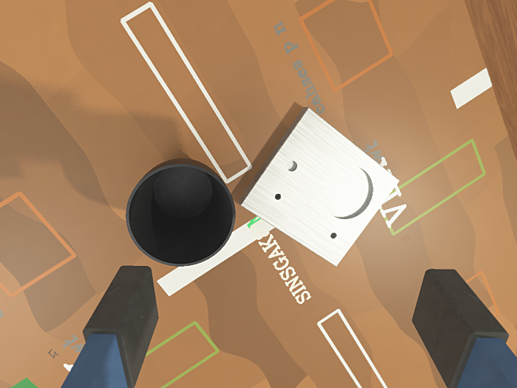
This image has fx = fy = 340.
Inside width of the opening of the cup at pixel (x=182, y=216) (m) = 0.05
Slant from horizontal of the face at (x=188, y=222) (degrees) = 76
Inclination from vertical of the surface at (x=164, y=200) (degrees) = 90
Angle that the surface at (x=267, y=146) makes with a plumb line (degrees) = 90
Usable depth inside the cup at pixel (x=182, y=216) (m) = 0.05
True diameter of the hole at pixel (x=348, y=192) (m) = 0.04
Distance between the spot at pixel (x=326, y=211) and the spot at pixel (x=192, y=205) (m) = 0.09
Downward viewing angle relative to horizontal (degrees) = 72
